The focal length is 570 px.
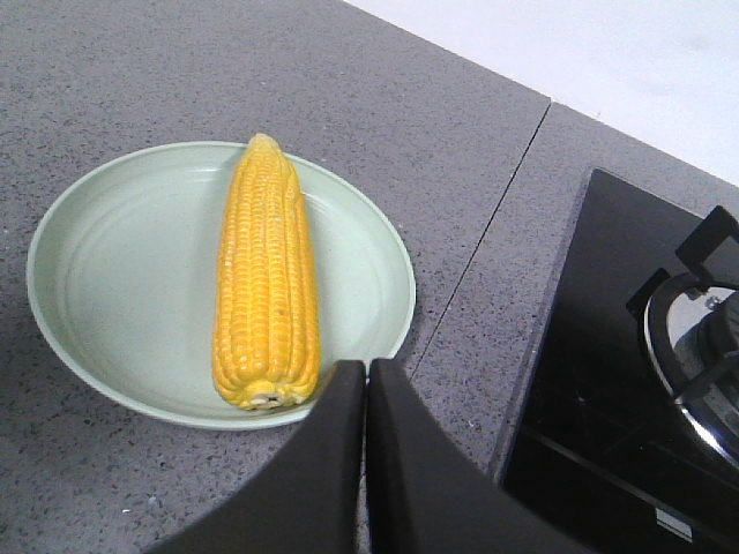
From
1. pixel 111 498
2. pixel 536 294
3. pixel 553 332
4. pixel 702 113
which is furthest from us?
pixel 702 113

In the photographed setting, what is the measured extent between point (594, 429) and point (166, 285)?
24.9 centimetres

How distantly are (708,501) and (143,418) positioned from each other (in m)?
0.294

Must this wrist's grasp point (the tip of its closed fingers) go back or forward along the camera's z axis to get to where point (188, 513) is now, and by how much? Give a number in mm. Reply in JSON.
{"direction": "forward", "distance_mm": 122}

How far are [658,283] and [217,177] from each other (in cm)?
32.5

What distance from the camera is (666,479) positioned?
31.2cm

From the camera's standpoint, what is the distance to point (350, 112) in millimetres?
486

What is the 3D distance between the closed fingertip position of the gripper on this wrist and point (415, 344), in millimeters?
216

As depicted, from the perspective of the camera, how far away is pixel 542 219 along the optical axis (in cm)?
45.4

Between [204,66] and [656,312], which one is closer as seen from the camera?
[656,312]

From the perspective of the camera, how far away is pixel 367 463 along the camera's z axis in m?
0.105

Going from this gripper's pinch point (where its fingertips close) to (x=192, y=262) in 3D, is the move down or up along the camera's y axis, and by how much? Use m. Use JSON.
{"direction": "up", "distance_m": 0.030}

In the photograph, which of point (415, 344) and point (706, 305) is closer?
point (415, 344)

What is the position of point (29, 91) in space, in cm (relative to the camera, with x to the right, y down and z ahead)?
(-23.4, -11.8, 39.5)

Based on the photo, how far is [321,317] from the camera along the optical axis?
32.1 cm

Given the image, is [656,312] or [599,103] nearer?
[656,312]

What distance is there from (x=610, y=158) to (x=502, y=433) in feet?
1.130

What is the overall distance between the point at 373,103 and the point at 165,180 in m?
0.221

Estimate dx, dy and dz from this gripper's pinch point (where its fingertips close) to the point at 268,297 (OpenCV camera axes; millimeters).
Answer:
(-48, -14, 146)

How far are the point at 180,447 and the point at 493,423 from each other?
16.1cm

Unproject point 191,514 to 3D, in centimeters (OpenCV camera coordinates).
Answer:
(-7.5, 10.6, 24.2)

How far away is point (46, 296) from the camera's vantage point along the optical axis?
270 mm

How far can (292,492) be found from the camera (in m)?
0.070

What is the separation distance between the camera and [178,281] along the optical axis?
0.314 meters

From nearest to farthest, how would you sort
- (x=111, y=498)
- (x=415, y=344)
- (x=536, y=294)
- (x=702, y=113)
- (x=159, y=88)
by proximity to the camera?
(x=111, y=498) < (x=415, y=344) < (x=536, y=294) < (x=159, y=88) < (x=702, y=113)

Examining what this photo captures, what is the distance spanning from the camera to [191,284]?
0.314 metres

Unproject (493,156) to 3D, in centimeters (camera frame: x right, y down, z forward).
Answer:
(10.7, -9.2, 49.8)
